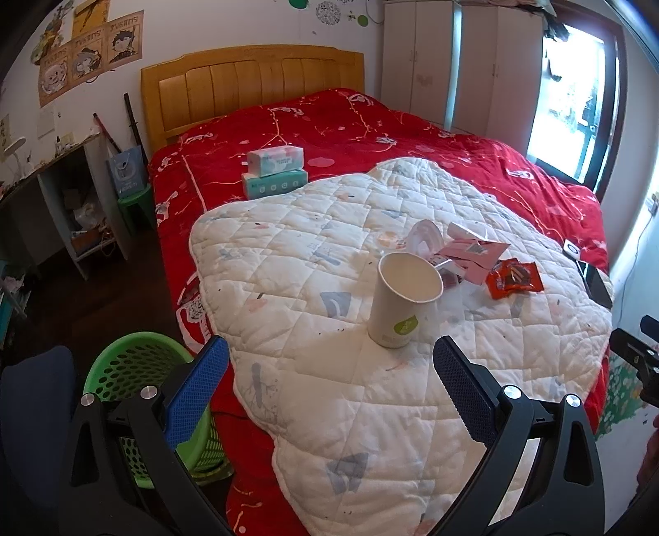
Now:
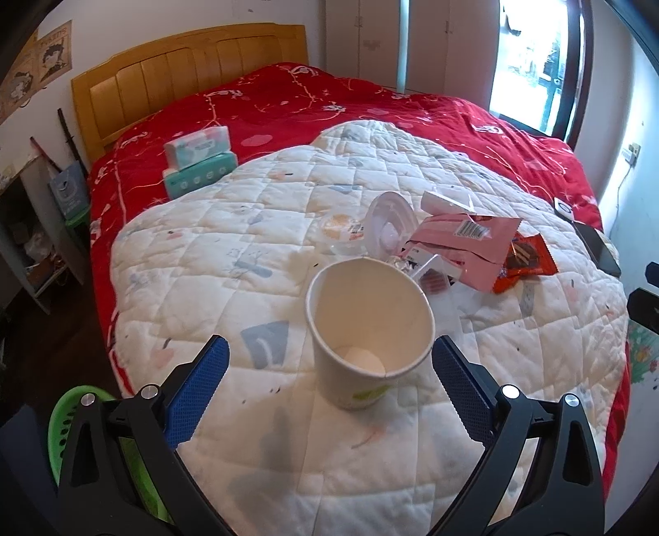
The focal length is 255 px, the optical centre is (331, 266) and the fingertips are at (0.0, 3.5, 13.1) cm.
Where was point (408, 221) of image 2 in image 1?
[437, 242]
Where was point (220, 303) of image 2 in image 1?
[304, 275]
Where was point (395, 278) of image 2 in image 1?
[425, 266]
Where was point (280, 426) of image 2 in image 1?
[340, 351]
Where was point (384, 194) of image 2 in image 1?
[422, 221]
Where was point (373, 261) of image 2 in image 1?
[413, 255]
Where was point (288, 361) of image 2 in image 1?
[350, 315]
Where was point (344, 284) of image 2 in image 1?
[395, 266]
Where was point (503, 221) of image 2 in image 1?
[498, 245]
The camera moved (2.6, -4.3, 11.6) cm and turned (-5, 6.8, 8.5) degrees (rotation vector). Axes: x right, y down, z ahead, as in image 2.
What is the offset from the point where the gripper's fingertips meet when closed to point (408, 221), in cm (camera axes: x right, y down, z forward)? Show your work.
Same point in image 1: (437, 242)
Lens distortion: too large to triangulate
Depth ≈ 28.0 cm
Right of the camera ≈ 8.9 cm
Down from the camera ≈ -5.2 cm
From the fingertips = (right, down, depth) - fingertips = (8.9, -5.2, 28.0) - (0.0, 3.5, 13.1) = (8.9, -8.7, 14.9) cm
Between the fingers? no
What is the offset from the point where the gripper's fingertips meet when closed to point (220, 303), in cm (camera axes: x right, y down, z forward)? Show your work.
Same point in image 1: (304, 275)
Lens distortion: too large to triangulate
Depth ≈ 21.8 cm
Right of the camera ≈ -10.3 cm
Down from the camera ≈ 3.5 cm
From the fingertips = (right, down, depth) - fingertips = (-10.3, 3.5, 21.8) - (0.0, 3.5, 13.1) = (-10.3, 0.0, 8.7) cm
Between the fingers? no
